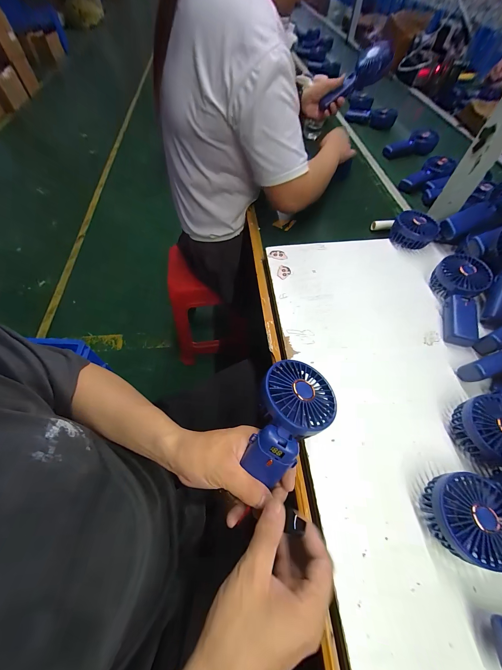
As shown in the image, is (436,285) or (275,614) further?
(436,285)

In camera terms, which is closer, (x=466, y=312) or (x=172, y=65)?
(x=466, y=312)

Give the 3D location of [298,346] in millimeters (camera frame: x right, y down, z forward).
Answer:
(79, 23, 419)

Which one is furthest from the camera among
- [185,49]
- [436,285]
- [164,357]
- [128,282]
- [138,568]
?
[164,357]

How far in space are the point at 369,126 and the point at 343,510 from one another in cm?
139.8

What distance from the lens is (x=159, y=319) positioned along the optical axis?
1080mm

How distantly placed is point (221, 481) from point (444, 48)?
2.304 metres

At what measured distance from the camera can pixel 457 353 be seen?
426mm

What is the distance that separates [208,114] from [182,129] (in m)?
0.074

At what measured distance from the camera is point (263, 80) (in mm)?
447

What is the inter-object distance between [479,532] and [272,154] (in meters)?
0.652

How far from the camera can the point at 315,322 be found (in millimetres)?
446

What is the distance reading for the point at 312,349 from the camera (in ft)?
1.374

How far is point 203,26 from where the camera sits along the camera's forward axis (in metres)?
0.530

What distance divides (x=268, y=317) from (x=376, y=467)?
0.298 m

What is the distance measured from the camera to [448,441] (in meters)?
0.346

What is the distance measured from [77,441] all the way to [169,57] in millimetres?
851

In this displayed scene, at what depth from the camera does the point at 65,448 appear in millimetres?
227

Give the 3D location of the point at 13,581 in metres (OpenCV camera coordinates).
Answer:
(-0.165, 0.171, 0.157)

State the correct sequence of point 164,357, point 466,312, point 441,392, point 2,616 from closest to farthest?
1. point 2,616
2. point 441,392
3. point 466,312
4. point 164,357

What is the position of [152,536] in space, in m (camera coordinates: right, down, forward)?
(-0.116, 0.239, 0.273)

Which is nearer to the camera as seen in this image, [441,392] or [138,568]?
[138,568]

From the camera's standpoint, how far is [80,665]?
0.174 m
